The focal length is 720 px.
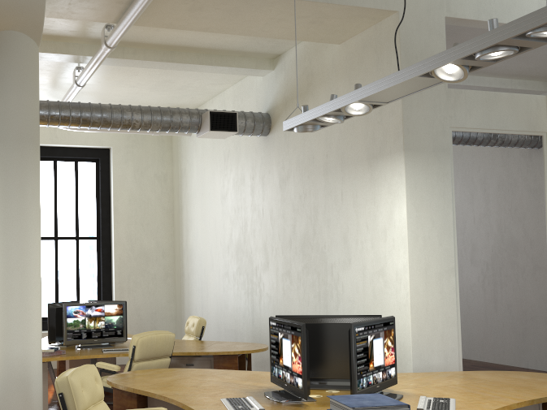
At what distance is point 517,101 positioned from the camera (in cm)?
788

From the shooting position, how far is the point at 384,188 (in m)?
7.47

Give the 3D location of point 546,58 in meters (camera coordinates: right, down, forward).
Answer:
(3.65, -1.97, 10.49)

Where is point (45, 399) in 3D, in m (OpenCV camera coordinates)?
(-2.58, 2.22, 7.86)

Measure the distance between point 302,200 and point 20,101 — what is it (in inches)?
159

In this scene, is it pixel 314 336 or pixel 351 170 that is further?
pixel 351 170

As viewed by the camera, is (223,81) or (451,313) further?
(223,81)

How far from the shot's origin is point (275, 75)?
9686 mm

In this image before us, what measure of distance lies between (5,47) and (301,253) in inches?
176

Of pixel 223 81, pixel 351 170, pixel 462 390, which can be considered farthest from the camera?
pixel 223 81

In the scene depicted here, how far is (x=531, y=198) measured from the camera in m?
12.1

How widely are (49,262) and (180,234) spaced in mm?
8436

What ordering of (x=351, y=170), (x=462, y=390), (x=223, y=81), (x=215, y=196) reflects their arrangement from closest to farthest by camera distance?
(x=462, y=390) < (x=351, y=170) < (x=223, y=81) < (x=215, y=196)

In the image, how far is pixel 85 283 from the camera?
20546 millimetres

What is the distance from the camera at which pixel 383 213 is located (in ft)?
24.5

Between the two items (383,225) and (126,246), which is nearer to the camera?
(383,225)

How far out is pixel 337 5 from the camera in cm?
705

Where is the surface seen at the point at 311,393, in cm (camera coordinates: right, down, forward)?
(27, 138, 533)

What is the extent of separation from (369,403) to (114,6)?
455 cm

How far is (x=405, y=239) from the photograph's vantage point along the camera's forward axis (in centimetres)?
716

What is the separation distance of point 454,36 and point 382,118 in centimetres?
236

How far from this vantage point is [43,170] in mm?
20035

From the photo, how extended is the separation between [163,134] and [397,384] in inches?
300
